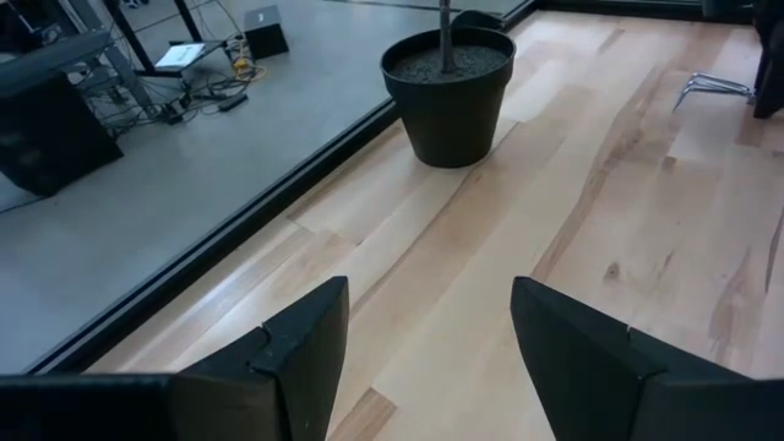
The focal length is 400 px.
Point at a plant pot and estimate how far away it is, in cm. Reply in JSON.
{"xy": [450, 110], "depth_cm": 33.4}
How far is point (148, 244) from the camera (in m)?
1.747
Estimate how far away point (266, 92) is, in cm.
265.4
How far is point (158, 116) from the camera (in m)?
2.627
